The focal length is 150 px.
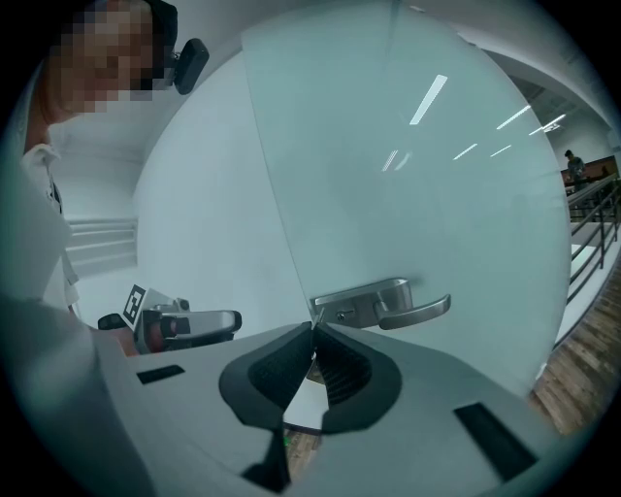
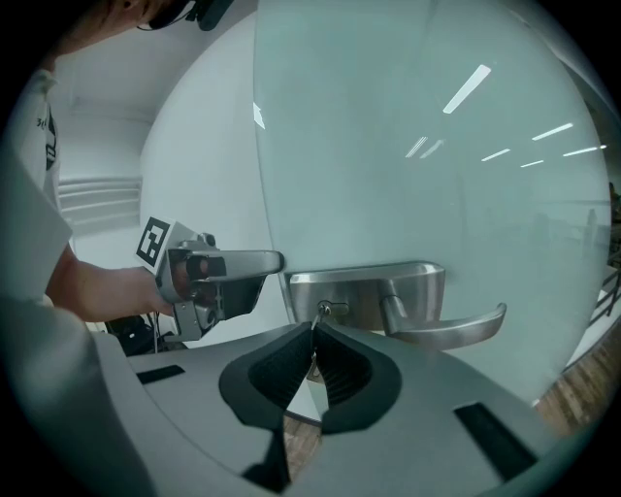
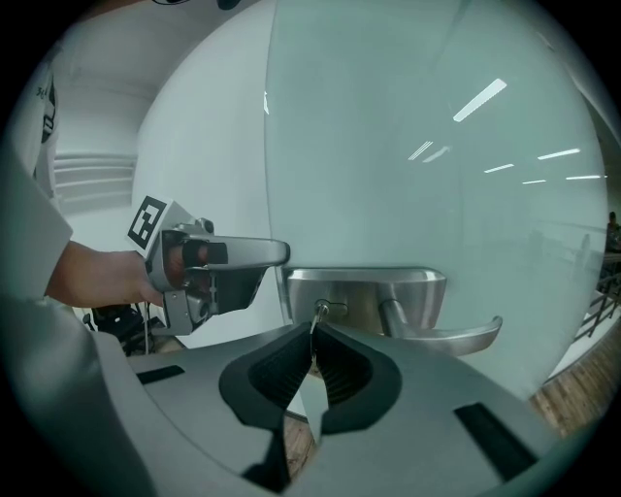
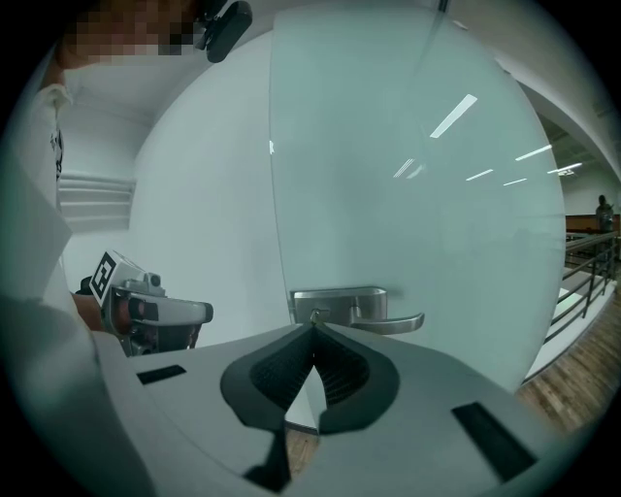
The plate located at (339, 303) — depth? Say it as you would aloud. twenty-four centimetres
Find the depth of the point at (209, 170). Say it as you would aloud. thirty-five centimetres
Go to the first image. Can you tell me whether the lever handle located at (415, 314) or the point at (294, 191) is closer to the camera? the lever handle located at (415, 314)
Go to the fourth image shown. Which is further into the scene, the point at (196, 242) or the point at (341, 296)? the point at (196, 242)
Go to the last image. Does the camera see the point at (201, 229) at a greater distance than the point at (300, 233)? yes
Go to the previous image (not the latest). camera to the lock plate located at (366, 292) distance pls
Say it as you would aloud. thirteen centimetres
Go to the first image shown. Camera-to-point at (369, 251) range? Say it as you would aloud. twenty-three centimetres
